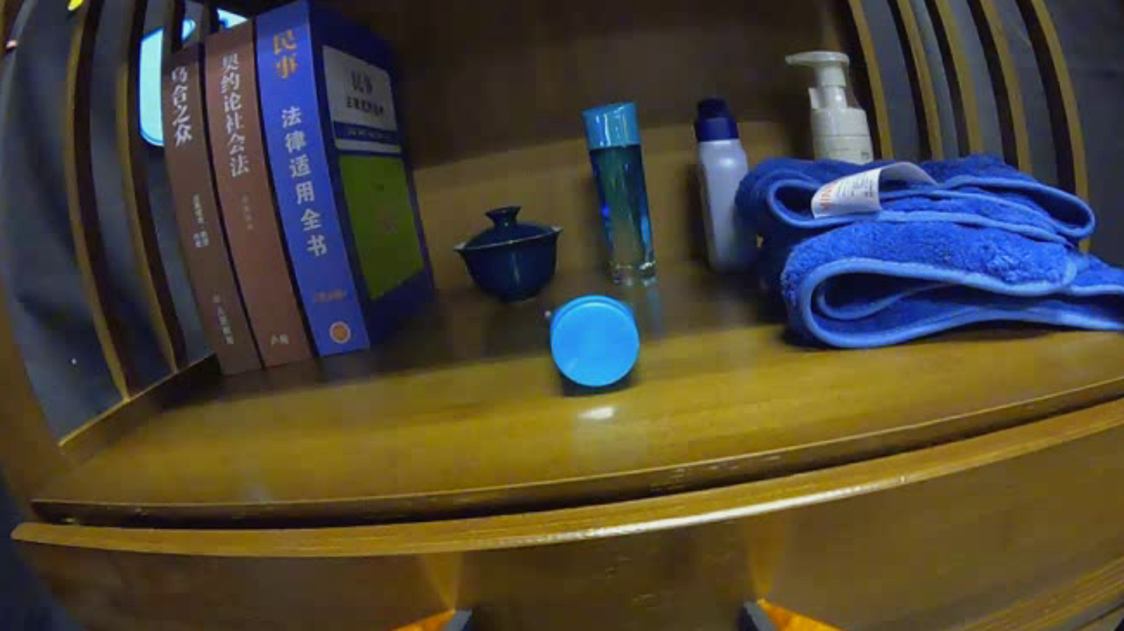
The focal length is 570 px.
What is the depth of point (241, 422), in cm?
22.0
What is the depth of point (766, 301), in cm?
28.1
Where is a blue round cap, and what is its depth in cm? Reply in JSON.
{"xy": [593, 341], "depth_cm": 19.2}
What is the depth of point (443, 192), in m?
0.444
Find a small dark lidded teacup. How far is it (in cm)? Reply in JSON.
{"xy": [509, 253], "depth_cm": 34.6}
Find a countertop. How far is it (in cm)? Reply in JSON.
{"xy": [592, 433], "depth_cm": 16.4}
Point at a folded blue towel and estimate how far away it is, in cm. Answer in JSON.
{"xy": [946, 248], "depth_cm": 17.3}
